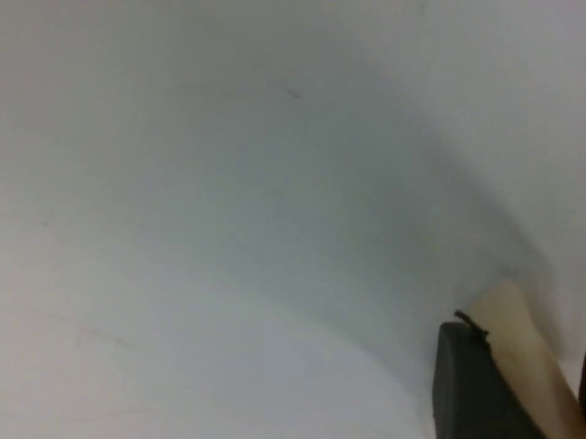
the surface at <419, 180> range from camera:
12 cm
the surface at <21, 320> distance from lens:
13 cm
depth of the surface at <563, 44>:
12 cm
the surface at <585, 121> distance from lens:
12 cm
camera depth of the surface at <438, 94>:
12 cm
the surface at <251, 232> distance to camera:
12 cm
